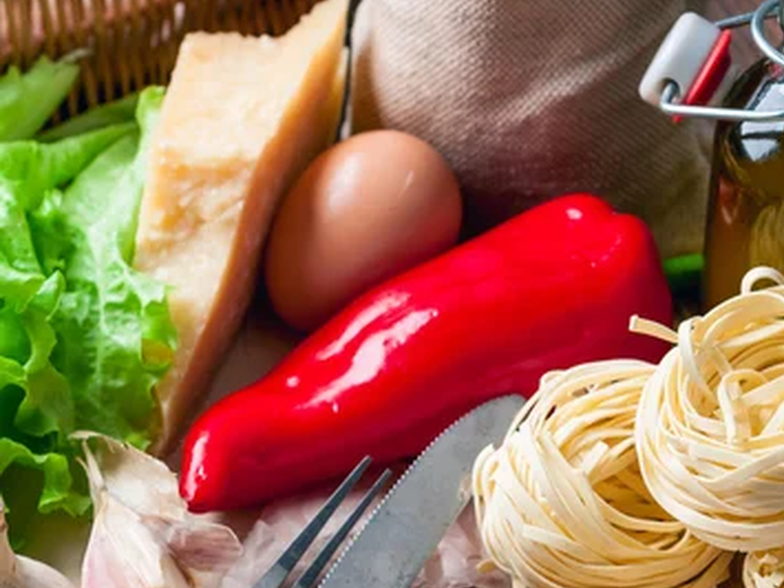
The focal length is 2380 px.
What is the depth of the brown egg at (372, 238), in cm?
58.9
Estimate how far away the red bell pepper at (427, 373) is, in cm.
56.7
